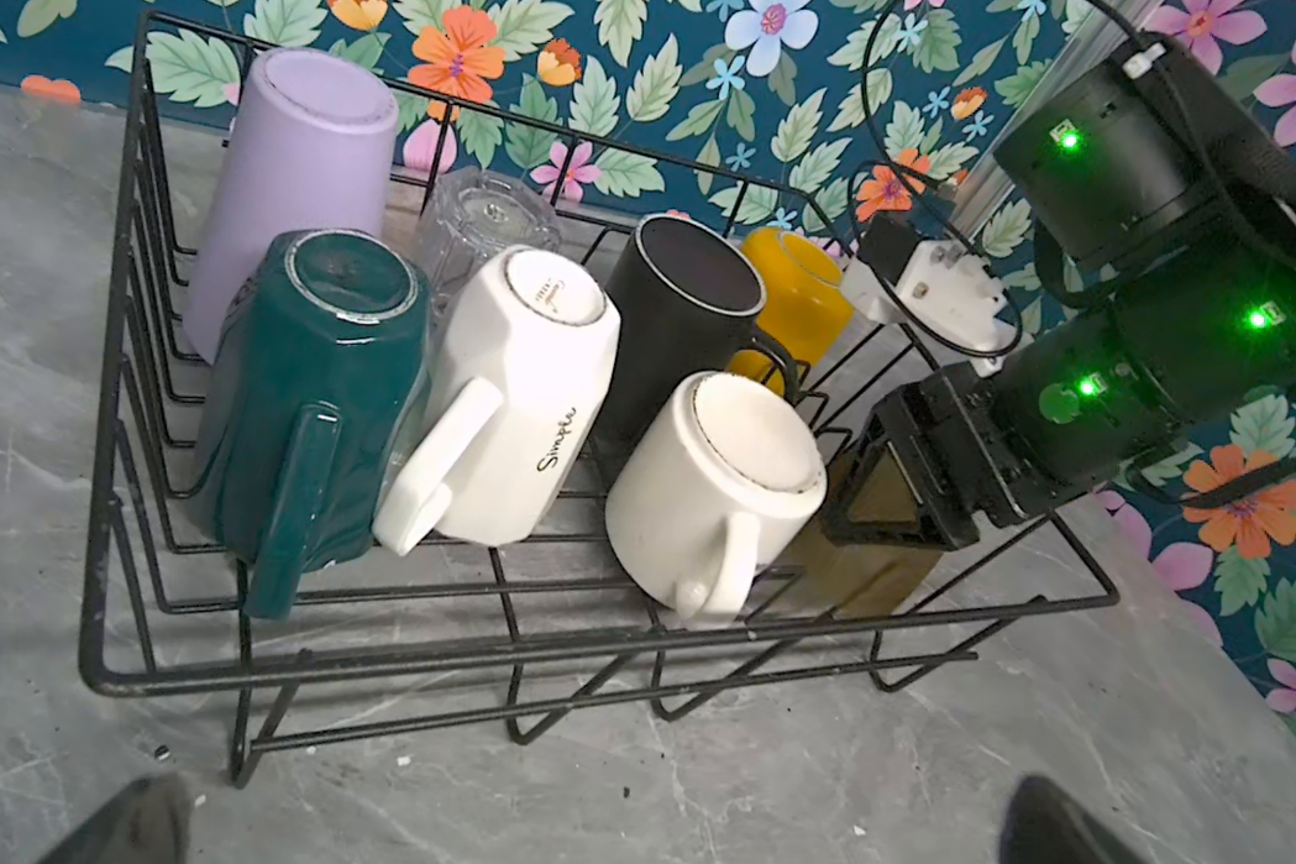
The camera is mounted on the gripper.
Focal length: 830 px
Operator: Does hugging the right side of the frame give less or more clearance from the dark green mug at (x=326, y=331) than hugging the left side?
a. less
b. more
Robot: b.
Operator: After mirroring the image horizontally, which of the two has the smaller x coordinate, the glossy black mug at (x=688, y=291) or the lilac tumbler?
a. the glossy black mug
b. the lilac tumbler
Robot: a.
Operator: Dragging the mouse pointer from the glossy black mug at (x=688, y=291) to the lilac tumbler in this image, which way would it move, left or right?
a. left
b. right
Robot: a.
Operator: In a vertically flipped version of this photo, is the dark green mug at (x=326, y=331) on the right or left?
a. right
b. left
Robot: b.
